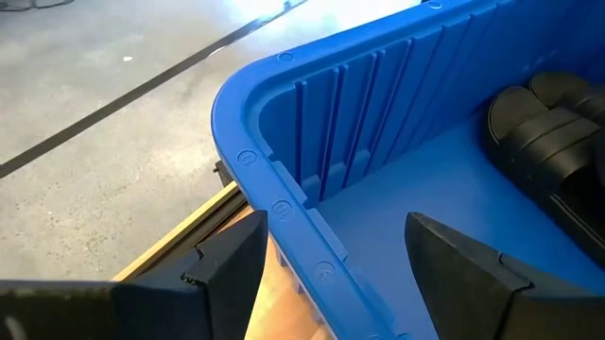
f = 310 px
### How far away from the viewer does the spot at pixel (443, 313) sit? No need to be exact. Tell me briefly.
The distance from the camera to the spot at pixel (443, 313) is 3 inches.

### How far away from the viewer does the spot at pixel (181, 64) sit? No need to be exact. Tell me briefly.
The distance from the camera to the spot at pixel (181, 64) is 70 inches.

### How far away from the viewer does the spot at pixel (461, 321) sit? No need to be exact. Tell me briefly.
The distance from the camera to the spot at pixel (461, 321) is 3 inches.

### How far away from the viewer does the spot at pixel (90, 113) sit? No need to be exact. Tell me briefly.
The distance from the camera to the spot at pixel (90, 113) is 60 inches.

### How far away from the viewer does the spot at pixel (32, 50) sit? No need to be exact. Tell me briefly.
The distance from the camera to the spot at pixel (32, 50) is 70 inches.

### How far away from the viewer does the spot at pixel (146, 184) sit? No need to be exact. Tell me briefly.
The distance from the camera to the spot at pixel (146, 184) is 52 inches.

